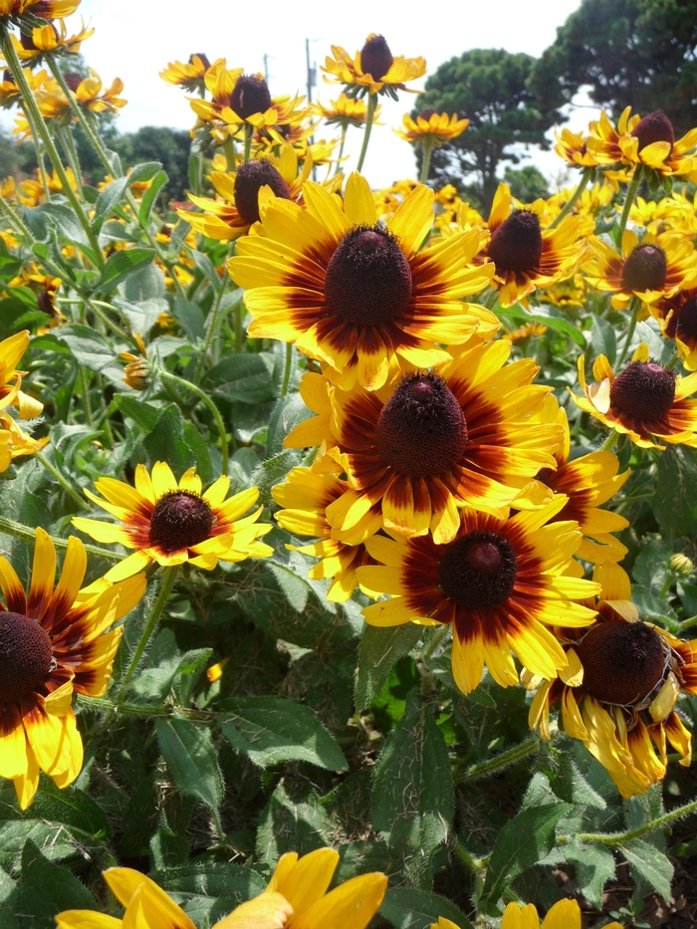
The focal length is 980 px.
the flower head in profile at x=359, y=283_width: 10 cm.
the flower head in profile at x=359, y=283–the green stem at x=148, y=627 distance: 15 cm.
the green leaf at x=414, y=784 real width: 3 cm.
